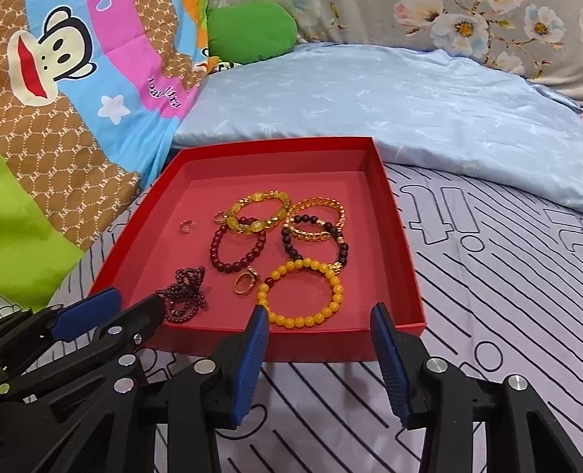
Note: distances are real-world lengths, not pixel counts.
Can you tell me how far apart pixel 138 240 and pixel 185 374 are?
0.218m

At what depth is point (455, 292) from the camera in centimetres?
20.1

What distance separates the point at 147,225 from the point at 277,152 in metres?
0.171

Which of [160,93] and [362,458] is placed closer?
[362,458]

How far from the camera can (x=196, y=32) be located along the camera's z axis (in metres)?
0.618

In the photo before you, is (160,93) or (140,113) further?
(160,93)

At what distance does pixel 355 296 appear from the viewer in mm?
212

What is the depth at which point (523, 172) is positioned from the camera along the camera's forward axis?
27.1 cm

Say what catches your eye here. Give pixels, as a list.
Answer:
- yellow bead bracelet (301,292)

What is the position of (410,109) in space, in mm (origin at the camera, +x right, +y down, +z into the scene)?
(192, -212, 403)

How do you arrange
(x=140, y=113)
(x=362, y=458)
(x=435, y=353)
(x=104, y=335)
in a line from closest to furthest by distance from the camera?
(x=104, y=335) < (x=362, y=458) < (x=435, y=353) < (x=140, y=113)

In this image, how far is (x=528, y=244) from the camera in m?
0.222

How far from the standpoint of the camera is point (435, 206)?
0.915 ft

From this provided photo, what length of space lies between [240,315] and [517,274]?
25.1cm

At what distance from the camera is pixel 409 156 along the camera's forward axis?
32.0 centimetres

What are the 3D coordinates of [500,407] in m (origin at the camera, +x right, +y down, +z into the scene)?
(0.058, 0.049, 0.052)

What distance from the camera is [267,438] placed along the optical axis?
14.4 cm

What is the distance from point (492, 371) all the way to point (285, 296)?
0.172 meters
